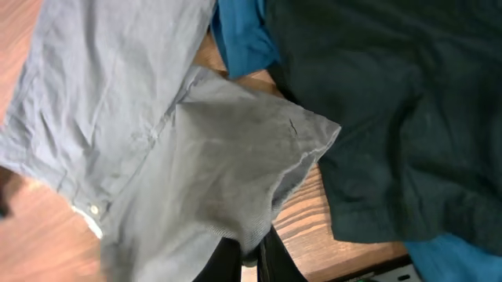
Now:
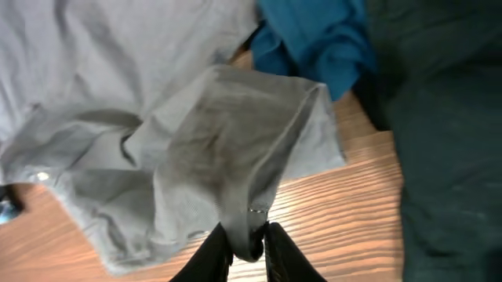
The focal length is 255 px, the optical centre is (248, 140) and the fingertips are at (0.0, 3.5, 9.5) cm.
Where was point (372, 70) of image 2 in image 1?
[278, 61]
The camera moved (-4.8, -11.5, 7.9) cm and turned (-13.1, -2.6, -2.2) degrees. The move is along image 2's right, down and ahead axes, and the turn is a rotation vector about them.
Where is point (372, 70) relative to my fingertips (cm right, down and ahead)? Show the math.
In image 1: (278, 61)
Lens distortion: small
Without the rotation = (278, 61) rotated by (13.1, 2.6, 2.2) degrees = (298, -8)
Shift in y = -8 - 70 = -78 px
Pixels from centre = -8 - 140 = -148 px
Depth = (focal length × move down - pixels from centre × move ahead) / shift = (255 × (-11.5) - (-148) × 7.9) / (-78) = (-2932.5 - (-1169.2)) / (-78) = -1763.3 / (-78) = 22.6 cm
Right of the camera = (x - centre x) × depth / focal length = (372 - 248) × 22.6 / 255 = 11.0 cm
Down from the camera = (y - centre y) × depth / focal length = (70 - 140) × 22.6 / 255 = -6.2 cm
From the fingertips = (right, down, depth) - fingertips = (11.0, -6.2, 22.6) - (0.0, 3.5, 9.5) = (11.0, -9.7, 13.1) cm
Between the fingers? no
